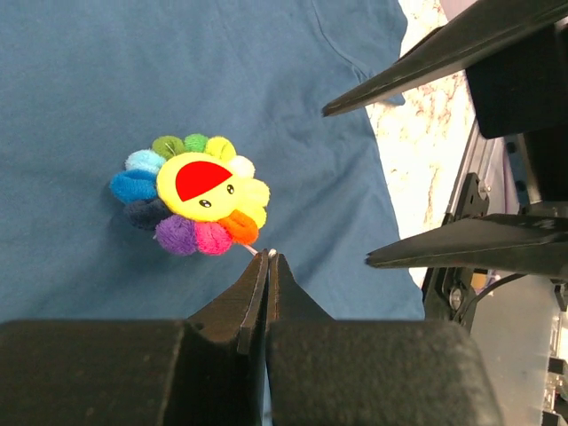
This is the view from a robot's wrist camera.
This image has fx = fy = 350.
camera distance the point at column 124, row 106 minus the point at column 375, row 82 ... 5.1 centimeters
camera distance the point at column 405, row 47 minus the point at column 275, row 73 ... 13.8 centimeters
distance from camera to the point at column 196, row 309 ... 21.2 centimeters
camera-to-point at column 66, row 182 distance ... 17.1 centimeters
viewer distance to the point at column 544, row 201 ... 16.8 centimeters
